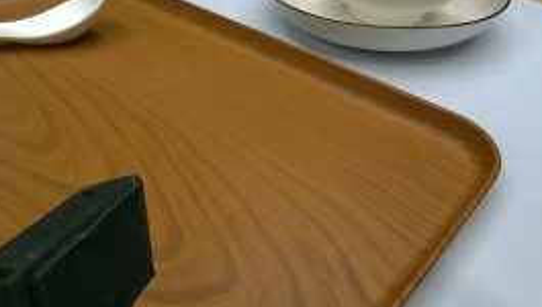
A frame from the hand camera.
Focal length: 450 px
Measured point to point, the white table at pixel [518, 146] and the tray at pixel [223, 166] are 18.6 centimeters apart.
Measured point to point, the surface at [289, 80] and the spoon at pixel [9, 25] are 21.4 centimeters apart.
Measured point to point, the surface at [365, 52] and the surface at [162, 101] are 16.3 centimeters apart.
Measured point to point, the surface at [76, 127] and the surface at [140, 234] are 21.9 centimeters apart.
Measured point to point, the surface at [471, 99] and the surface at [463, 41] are 8.6 centimeters apart.
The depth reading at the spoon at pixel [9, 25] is 35.5 centimeters.
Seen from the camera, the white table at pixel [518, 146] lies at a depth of 27.0 centimeters.
